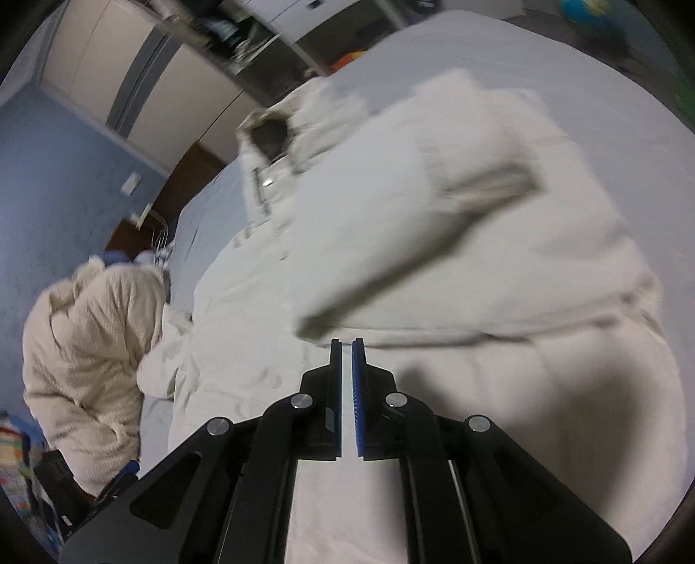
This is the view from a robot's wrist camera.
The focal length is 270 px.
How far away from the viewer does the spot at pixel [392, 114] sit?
~163mm
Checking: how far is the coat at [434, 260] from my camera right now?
~151mm
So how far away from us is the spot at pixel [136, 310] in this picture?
~652mm
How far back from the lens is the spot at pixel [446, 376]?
~142mm
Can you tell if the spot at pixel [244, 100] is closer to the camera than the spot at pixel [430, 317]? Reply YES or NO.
NO
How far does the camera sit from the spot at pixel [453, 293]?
~144mm
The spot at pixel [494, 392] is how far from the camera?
~118mm
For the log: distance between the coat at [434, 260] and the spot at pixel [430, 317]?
~35mm
